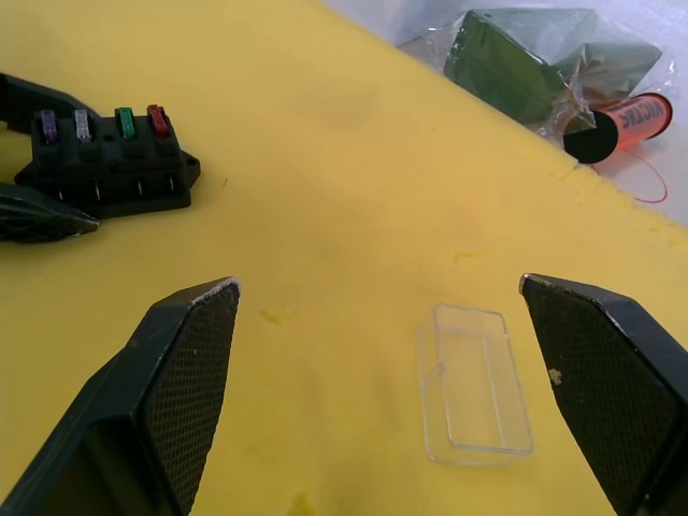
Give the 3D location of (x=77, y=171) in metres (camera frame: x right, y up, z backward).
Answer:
(-0.114, 0.036, -0.176)

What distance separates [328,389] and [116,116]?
15.6 cm

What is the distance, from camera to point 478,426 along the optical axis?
17.3 cm

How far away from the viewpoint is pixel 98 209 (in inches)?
7.36

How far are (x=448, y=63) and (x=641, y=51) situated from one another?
21.5 cm

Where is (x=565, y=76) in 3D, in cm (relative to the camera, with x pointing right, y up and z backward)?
(19.5, 15.9, -36.9)

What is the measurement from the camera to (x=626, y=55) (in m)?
0.430

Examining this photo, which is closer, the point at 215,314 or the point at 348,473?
the point at 215,314

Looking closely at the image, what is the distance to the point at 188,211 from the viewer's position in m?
0.210

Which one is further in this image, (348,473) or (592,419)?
(348,473)

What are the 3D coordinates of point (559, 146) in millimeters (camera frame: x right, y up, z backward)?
(203, 104, -397)

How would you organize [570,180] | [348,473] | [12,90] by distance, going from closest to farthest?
[348,473]
[12,90]
[570,180]

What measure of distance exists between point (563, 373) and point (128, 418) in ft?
0.260

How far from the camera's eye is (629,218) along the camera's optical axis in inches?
12.13

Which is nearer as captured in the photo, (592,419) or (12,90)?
(592,419)

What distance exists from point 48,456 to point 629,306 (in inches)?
3.62

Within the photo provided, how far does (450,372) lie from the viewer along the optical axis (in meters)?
0.188

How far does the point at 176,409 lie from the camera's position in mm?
66

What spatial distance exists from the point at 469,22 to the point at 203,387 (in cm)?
42.5

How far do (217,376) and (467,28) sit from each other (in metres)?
0.417

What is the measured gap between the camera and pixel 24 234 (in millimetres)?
172

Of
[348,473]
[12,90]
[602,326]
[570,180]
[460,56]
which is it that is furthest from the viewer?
[460,56]

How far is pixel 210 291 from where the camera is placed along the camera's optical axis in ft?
0.284
